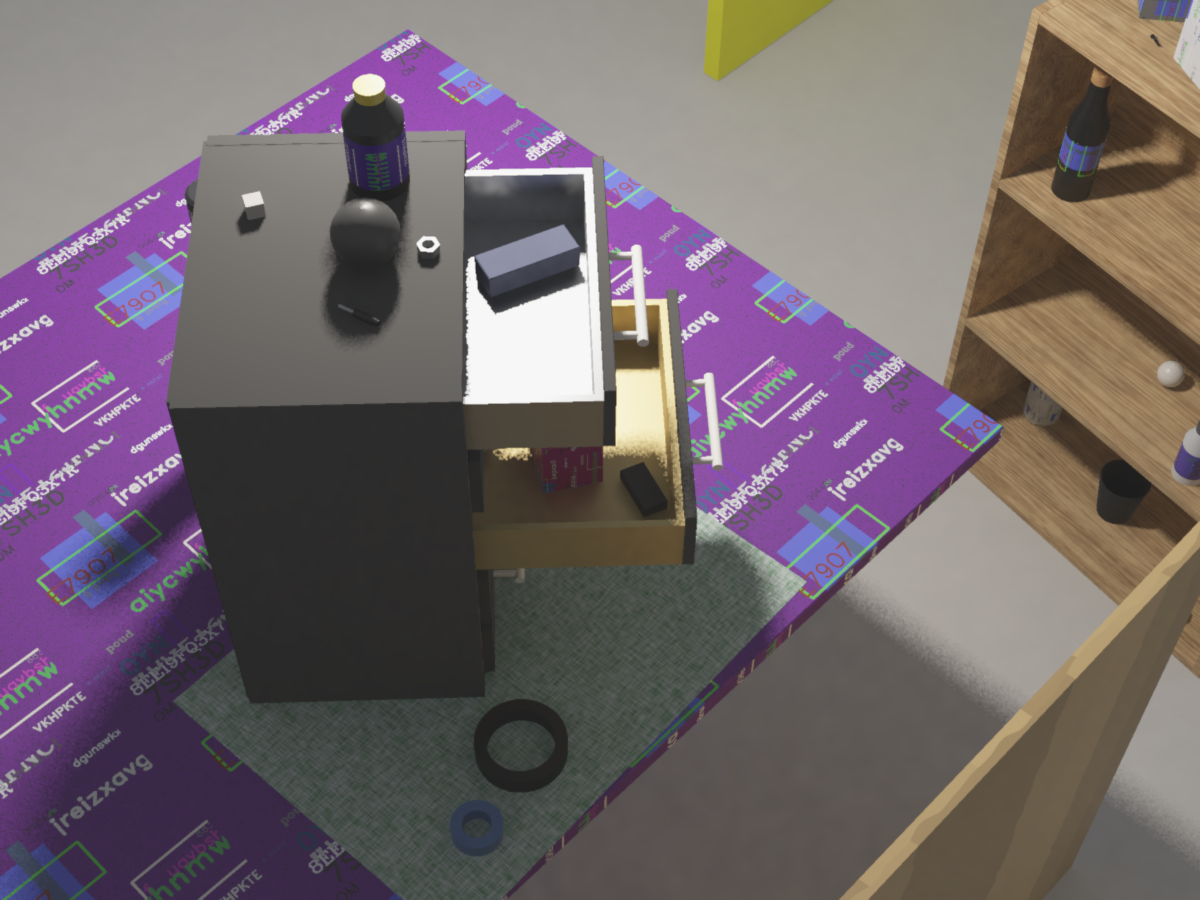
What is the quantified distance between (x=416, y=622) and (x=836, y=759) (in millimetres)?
1196

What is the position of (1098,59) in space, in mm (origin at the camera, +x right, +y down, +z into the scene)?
(689, -540, 2534)

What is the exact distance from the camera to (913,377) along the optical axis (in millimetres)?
2352

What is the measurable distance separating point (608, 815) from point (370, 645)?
3.313 feet

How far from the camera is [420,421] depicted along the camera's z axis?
5.478 feet

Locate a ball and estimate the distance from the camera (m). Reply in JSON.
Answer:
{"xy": [365, 233], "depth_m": 1.702}

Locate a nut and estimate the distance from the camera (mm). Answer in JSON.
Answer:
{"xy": [428, 243], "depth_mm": 1768}

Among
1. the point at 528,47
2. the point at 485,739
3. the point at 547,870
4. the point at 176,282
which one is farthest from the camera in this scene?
the point at 528,47

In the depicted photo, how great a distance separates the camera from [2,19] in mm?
4067

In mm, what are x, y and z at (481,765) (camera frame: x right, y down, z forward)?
(-128, 340, 1975)

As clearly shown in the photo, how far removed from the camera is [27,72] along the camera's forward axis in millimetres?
3956

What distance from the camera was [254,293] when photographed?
5.679 feet

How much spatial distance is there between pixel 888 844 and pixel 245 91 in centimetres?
212.7

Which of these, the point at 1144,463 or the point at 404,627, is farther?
the point at 1144,463

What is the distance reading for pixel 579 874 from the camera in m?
2.804

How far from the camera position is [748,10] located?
12.729 ft

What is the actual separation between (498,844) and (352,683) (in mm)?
244

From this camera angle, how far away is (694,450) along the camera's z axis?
2274 mm
